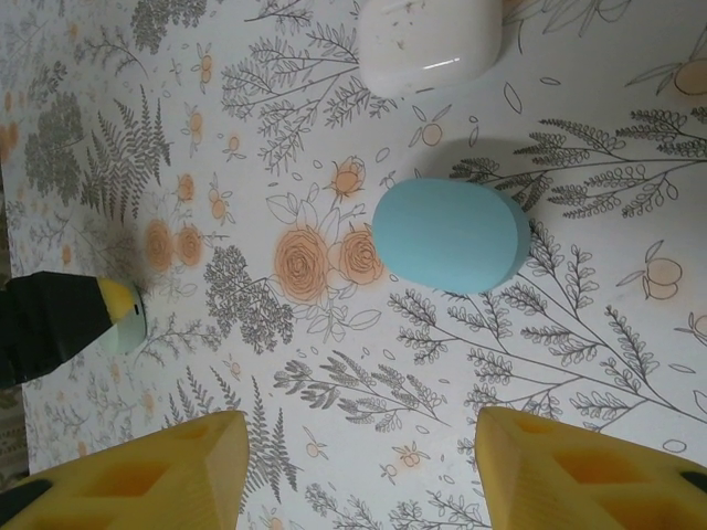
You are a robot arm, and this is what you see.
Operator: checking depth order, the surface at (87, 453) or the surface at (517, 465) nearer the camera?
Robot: The surface at (517, 465).
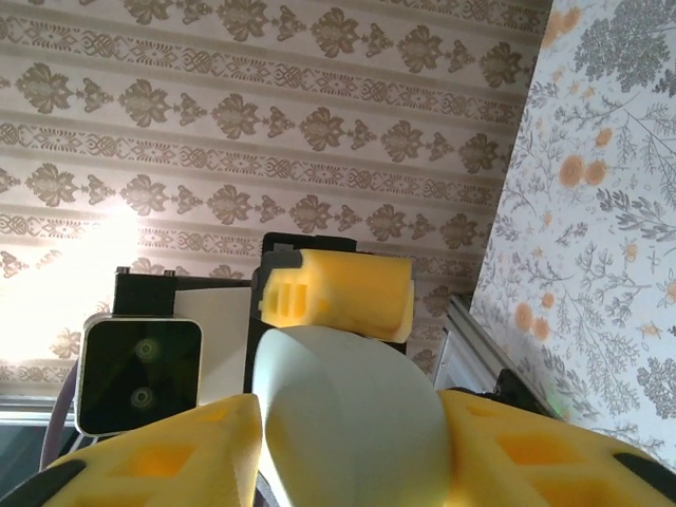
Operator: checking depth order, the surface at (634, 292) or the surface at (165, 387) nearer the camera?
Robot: The surface at (165, 387).
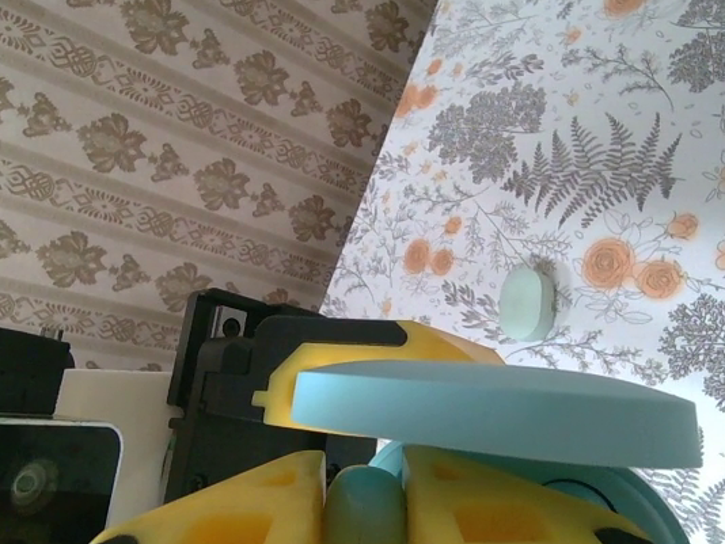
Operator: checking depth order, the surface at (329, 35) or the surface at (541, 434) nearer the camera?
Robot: The surface at (541, 434).
